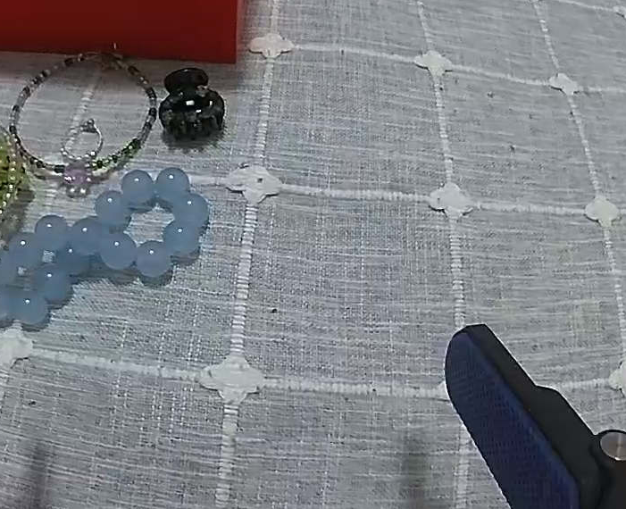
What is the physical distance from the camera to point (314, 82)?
0.22 m

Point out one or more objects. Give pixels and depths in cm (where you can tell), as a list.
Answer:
- grey bedspread (418, 18): 24.5 cm
- blue bead bracelet (93, 249)
- thin beaded bracelet (81, 123)

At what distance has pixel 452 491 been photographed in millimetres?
156

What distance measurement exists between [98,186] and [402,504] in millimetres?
148

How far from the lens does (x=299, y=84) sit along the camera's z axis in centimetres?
21.5

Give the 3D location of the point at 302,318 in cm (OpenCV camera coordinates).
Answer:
(-0.3, 2.0, 17.4)

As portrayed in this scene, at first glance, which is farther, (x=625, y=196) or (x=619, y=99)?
(x=619, y=99)

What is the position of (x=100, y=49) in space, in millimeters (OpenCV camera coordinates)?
(-89, -86, 206)

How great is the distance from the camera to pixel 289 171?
0.20m

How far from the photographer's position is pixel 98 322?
6.40 inches

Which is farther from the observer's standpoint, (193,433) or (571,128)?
(571,128)

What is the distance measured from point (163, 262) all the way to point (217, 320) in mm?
26

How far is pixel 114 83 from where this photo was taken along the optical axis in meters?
0.20

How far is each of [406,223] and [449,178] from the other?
0.093 feet

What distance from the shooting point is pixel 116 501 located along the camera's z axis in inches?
5.53

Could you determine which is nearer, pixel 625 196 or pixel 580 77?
pixel 625 196

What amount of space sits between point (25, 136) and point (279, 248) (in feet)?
0.36

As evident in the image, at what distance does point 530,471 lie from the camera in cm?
8.1
